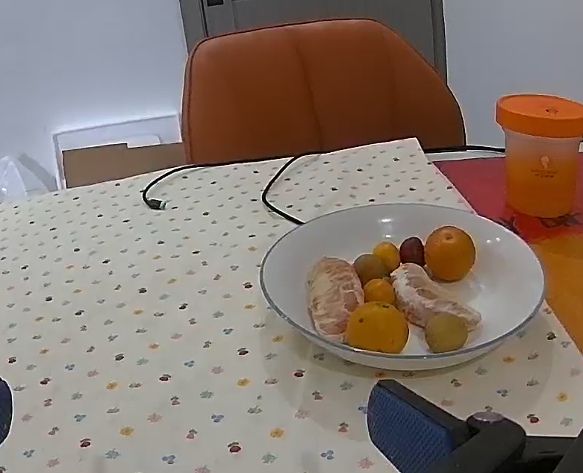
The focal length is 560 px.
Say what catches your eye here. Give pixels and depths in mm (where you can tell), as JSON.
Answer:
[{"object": "dotted tablecloth", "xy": [97, 293], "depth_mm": 460}, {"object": "orange cup", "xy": [540, 166], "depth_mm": 511}, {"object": "black cable", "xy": [265, 196]}, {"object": "white bowl", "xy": [401, 346]}]

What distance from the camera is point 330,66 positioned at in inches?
34.72

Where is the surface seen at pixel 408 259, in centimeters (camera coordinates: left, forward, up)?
(-9.4, 43.9, -1.8)

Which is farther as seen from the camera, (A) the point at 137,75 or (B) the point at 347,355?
(A) the point at 137,75

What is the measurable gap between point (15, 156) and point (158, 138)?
21.61 inches

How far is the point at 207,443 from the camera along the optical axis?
0.994 feet

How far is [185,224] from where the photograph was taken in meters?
0.568

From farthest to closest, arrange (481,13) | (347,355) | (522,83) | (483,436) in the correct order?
(481,13) → (522,83) → (347,355) → (483,436)

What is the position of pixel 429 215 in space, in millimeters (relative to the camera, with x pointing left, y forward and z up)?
(-119, 469, 18)

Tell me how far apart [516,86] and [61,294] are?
1.334 meters

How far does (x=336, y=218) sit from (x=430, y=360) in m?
0.192

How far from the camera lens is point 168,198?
25.23 inches

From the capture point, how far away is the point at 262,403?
331 millimetres

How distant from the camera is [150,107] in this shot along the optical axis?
1.844 metres

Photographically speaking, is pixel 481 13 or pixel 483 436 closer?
pixel 483 436

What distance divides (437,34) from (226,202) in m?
1.512

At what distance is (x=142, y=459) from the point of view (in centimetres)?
29.0

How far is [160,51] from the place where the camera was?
176.7cm
